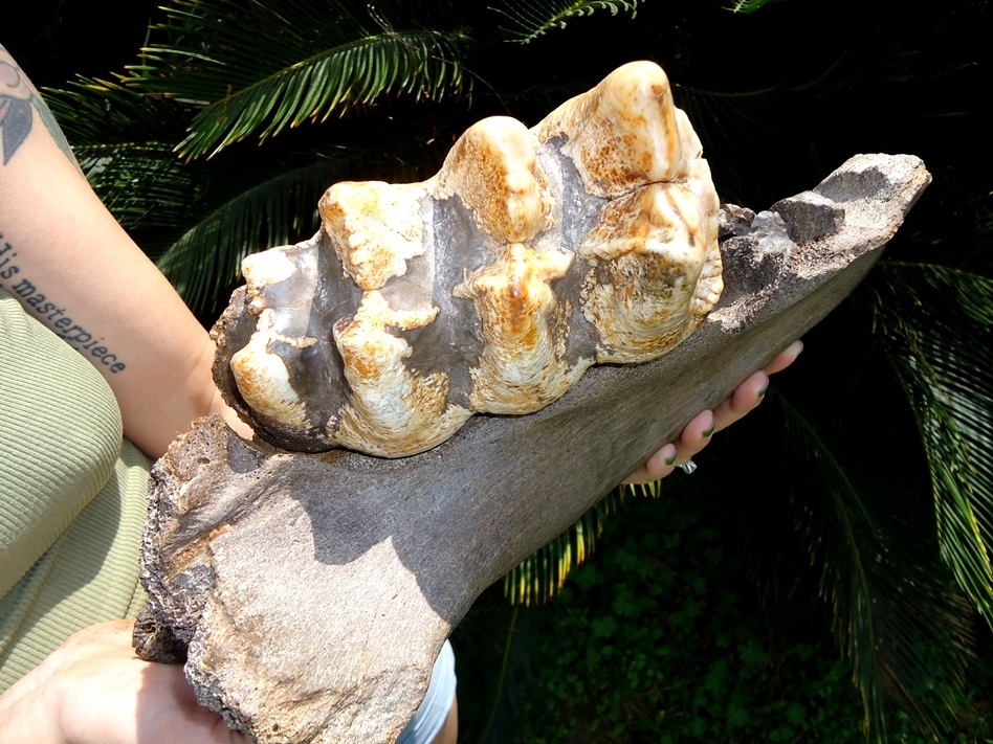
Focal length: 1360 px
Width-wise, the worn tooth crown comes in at 86 mm.
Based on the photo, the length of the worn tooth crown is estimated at 180 mm.
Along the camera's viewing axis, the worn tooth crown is 451 mm out.
